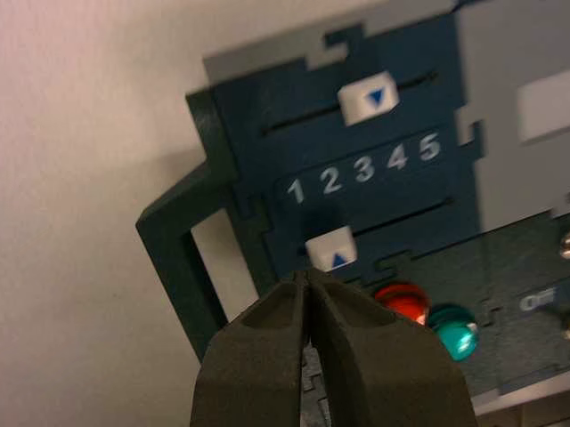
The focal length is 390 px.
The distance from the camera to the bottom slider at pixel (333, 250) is 0.157 meters.
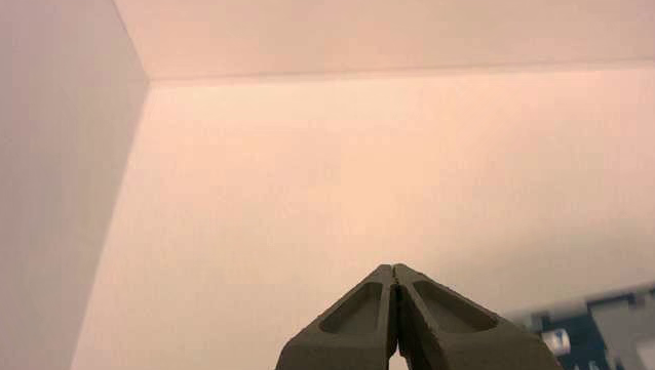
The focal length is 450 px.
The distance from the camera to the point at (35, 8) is 0.456 meters.
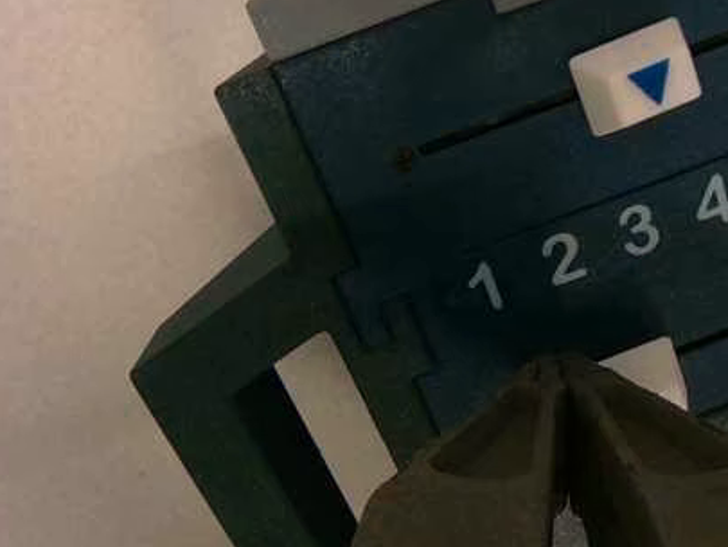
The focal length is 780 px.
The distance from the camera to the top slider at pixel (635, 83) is 0.112 meters.
